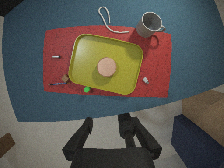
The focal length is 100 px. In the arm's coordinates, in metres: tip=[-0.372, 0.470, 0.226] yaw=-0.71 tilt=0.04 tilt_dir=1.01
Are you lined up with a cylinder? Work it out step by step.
Cylinder: pixel (87, 89)
Spot straight below the gripper: (112, 86)
Offset right in the picture ~ -0.109 m
Offset up in the picture ~ -0.005 m
Picture right, in the arm's axes = (cos(yaw), sin(yaw)) = (cos(-0.71), sin(-0.71)) = (0.758, -0.652)
Picture up, in the arm's axes = (-sin(yaw), cos(yaw)) = (0.652, 0.758)
Move = offset right * picture right + offset up * picture up = -0.109 * (0.758, -0.652) + (-0.005) * (0.652, 0.758) = (-0.086, 0.067) m
New position = tip + move = (-0.372, 0.470) + (-0.086, 0.067) = (-0.458, 0.537) m
Distance to move = sqrt((-0.086)**2 + 0.067**2) = 0.109 m
Lined up (within 0.02 m)? 0.109 >= 0.02, so no
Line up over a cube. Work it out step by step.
Cube: pixel (65, 78)
Spot straight below the gripper: (112, 86)
Offset right in the picture ~ -0.215 m
Offset up in the picture ~ 0.045 m
Picture right, in the arm's axes = (cos(yaw), sin(yaw)) = (cos(-0.71), sin(-0.71)) = (0.758, -0.652)
Picture up, in the arm's axes = (-sin(yaw), cos(yaw)) = (0.652, 0.758)
Move = offset right * picture right + offset up * picture up = -0.215 * (0.758, -0.652) + 0.045 * (0.652, 0.758) = (-0.134, 0.174) m
New position = tip + move = (-0.372, 0.470) + (-0.134, 0.174) = (-0.506, 0.644) m
Distance to move = sqrt((-0.134)**2 + 0.174**2) = 0.220 m
Lined up to begin with (within 0.02 m)? 0.220 >= 0.02, so no
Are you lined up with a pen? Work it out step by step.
Pen: pixel (59, 83)
Spot straight below the gripper: (112, 86)
Offset right in the picture ~ -0.263 m
Offset up in the picture ~ 0.017 m
Picture right, in the arm's axes = (cos(yaw), sin(yaw)) = (cos(-0.71), sin(-0.71)) = (0.758, -0.652)
Picture up, in the arm's axes = (-sin(yaw), cos(yaw)) = (0.652, 0.758)
Move = offset right * picture right + offset up * picture up = -0.263 * (0.758, -0.652) + 0.017 * (0.652, 0.758) = (-0.188, 0.184) m
New position = tip + move = (-0.372, 0.470) + (-0.188, 0.184) = (-0.560, 0.654) m
Distance to move = sqrt((-0.188)**2 + 0.184**2) = 0.263 m
Lined up (within 0.02 m)? 0.263 >= 0.02, so no
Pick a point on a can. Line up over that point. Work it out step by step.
Can: pixel (106, 67)
Spot straight below the gripper: (112, 86)
Offset right in the picture ~ -0.022 m
Offset up in the picture ~ 0.090 m
Picture right, in the arm's axes = (cos(yaw), sin(yaw)) = (cos(-0.71), sin(-0.71)) = (0.758, -0.652)
Picture up, in the arm's axes = (-sin(yaw), cos(yaw)) = (0.652, 0.758)
Move = offset right * picture right + offset up * picture up = -0.022 * (0.758, -0.652) + 0.090 * (0.652, 0.758) = (0.042, 0.083) m
New position = tip + move = (-0.372, 0.470) + (0.042, 0.083) = (-0.330, 0.553) m
Distance to move = sqrt(0.042**2 + 0.083**2) = 0.093 m
Lined up to begin with (within 0.02 m)? 0.093 >= 0.02, so no
